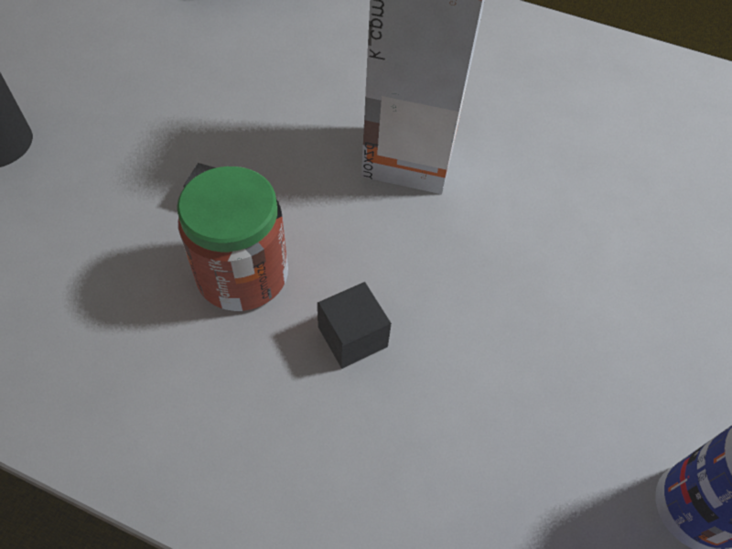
<question>Hey, which is nearer the camera, the point at [380, 44] or the point at [355, 88]?</question>
<answer>point at [380, 44]</answer>
<question>Estimate the real-world distance between the cube @ [353, 324] and the point at [355, 88]. Measure in m. A rough figure will do. Just the number.</question>
<answer>0.30</answer>
<question>Compared with the jar @ [233, 237], is the point at [392, 130] farther from the camera?</question>
<answer>Yes.</answer>
<question>What is the distance between the camera and the cube @ [353, 324]? Measure in m. A rough figure will do. Just the number.</question>
<answer>0.48</answer>
<question>whats closer to the camera the point at [62, 148] or the point at [224, 487]</question>
<answer>point at [224, 487]</answer>
